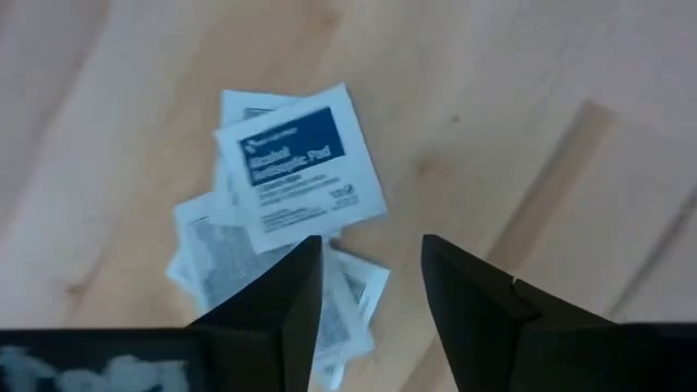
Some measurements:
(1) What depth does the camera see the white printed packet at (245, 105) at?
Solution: About 5.2 inches from the camera.
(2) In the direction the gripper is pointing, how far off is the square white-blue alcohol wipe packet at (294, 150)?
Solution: About 1.3 inches, forward only.
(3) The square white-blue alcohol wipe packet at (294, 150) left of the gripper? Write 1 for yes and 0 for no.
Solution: 1
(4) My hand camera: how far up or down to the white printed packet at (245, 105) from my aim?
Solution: Just 1.6 inches up.
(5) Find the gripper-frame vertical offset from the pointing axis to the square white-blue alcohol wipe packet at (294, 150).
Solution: 1.0 inches up in the tool frame.
